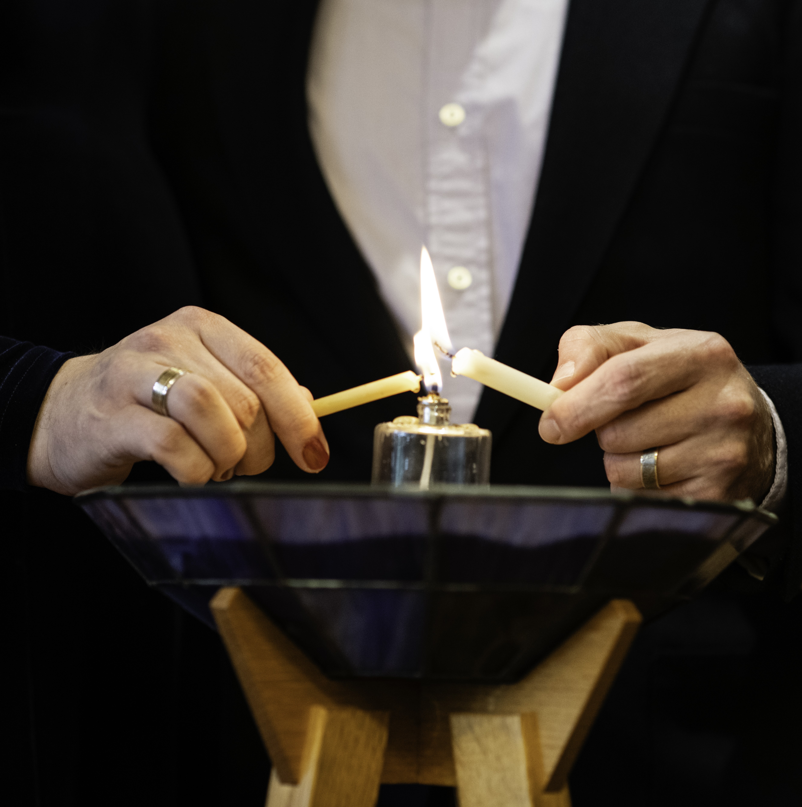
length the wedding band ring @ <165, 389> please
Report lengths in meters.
The span of the wedding band ring @ <165, 389> along its longest direction is 0.020 m.

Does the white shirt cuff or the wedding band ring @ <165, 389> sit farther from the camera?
Comparing how far the white shirt cuff and the wedding band ring @ <165, 389> are from the camera, the farther is the white shirt cuff.

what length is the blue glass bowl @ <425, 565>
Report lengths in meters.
Taking its longest dimension, the blue glass bowl @ <425, 565> measures about 0.227 m.

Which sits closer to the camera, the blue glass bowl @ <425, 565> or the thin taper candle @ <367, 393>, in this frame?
In the comparison between the blue glass bowl @ <425, 565> and the thin taper candle @ <367, 393>, the closer to the camera is the blue glass bowl.

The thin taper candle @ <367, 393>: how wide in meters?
The real width of the thin taper candle @ <367, 393> is roughly 0.008 m.

